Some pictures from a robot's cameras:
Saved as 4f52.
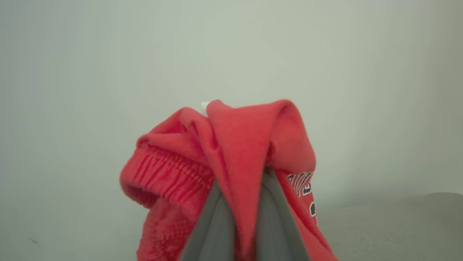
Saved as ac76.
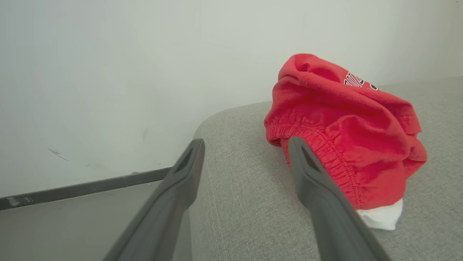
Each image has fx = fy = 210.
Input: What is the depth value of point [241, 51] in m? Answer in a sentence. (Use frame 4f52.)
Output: The camera is separated from point [241, 51] by 0.646 m.
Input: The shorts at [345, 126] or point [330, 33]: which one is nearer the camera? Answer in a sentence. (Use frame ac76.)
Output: Between the shorts at [345, 126] and point [330, 33], the one closer to the camera is the shorts at [345, 126].
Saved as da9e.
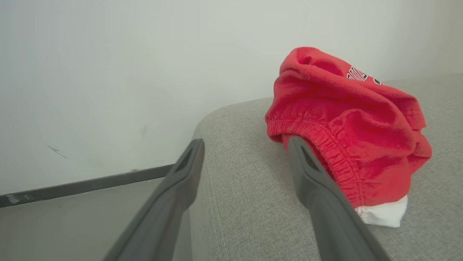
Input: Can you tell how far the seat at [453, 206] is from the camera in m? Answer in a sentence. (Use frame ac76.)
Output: Relative to the camera, the seat at [453, 206] sits at a depth of 0.173 m.
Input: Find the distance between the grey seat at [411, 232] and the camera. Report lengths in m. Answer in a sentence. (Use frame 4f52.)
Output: The picture puts the grey seat at [411, 232] at a depth of 0.504 m.
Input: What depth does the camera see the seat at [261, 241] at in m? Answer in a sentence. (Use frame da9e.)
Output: The distance between the lens and the seat at [261, 241] is 0.174 m.
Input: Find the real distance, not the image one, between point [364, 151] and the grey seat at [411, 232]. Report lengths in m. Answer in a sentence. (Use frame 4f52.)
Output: The 3D distance between point [364, 151] and the grey seat at [411, 232] comes to 0.338 m.
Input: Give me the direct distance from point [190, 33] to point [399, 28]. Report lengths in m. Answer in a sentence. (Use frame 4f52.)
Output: The distance of point [190, 33] from point [399, 28] is about 0.668 m.
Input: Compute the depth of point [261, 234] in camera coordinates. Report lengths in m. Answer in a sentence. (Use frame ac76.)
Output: Point [261, 234] is at a depth of 0.184 m.
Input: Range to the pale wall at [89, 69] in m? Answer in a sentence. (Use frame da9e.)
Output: The estimated depth of the pale wall at [89, 69] from the camera is 0.567 m.
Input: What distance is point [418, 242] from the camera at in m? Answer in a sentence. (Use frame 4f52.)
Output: The distance between the camera and point [418, 242] comes out to 0.470 m.
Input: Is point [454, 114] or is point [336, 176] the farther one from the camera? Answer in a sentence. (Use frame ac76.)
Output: Out of point [454, 114] and point [336, 176], the one further from the camera is point [454, 114].
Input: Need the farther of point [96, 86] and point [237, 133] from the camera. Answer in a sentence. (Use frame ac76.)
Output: Between point [96, 86] and point [237, 133], the object deeper in the scene is point [96, 86].
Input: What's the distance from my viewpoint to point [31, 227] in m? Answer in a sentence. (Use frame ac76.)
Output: The distance from the camera to point [31, 227] is 0.600 m.
